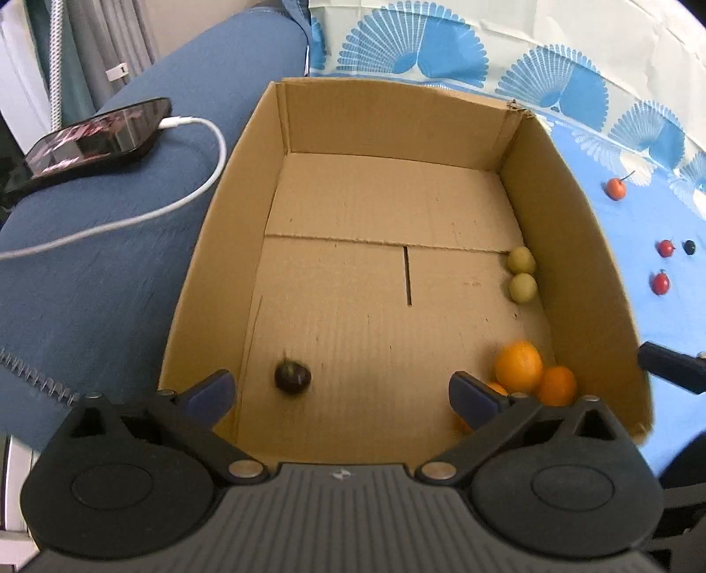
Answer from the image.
Estimate the distance from the camera to the phone at (97, 137). Answer in cm.

Approximately 17.2 centimeters.

When you look at this picture and think about how far things are from the camera, which would you say is nearer, the open cardboard box at (388, 119) or the spot at (289, 361)?

The spot at (289, 361) is the nearer one.

How far from the camera would you say the spot at (258, 335) is (cm)?

25.9 centimeters, roughly.

The dark cherry at (292, 378) from the open cardboard box at (388, 119), distance (cm)?

Just about 28.2 centimeters.

Now find how far the phone at (97, 137) is from the spot at (433, 63). Answer in cm.

Estimated: 54.3 centimeters.

From the camera's point of view, which is nearer: the dark cherry at (292, 378) or the spot at (433, 63)?

The dark cherry at (292, 378) is the nearer one.

